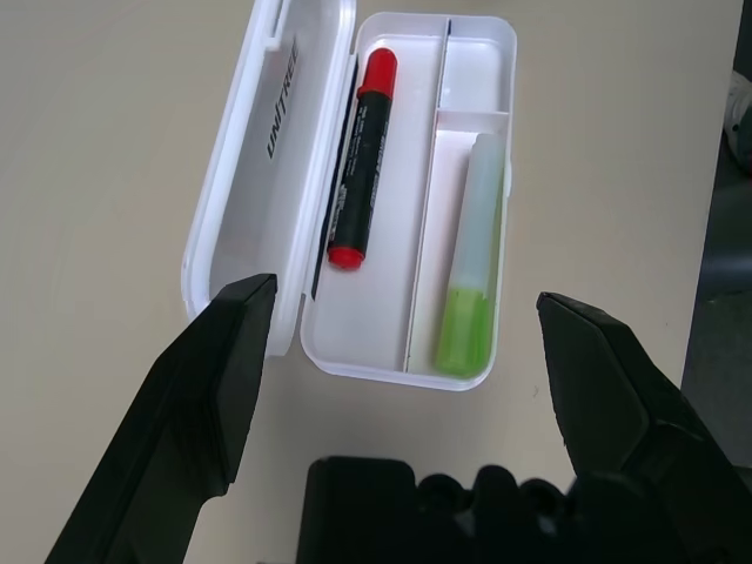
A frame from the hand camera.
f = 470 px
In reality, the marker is 0.7 in wide.
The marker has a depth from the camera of 9.1 in.
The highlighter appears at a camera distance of 8.0 in.
